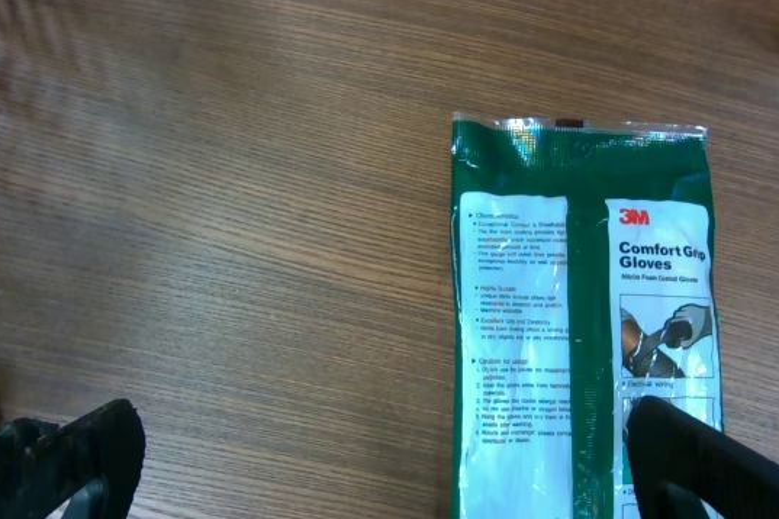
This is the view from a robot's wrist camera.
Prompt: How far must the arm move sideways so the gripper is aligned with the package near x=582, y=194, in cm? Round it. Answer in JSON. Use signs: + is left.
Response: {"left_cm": -10}

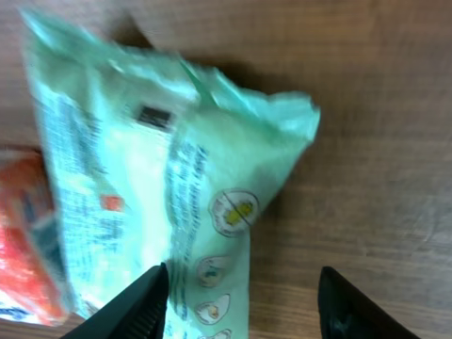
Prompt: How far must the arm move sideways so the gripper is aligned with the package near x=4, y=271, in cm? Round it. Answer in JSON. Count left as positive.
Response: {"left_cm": 9}

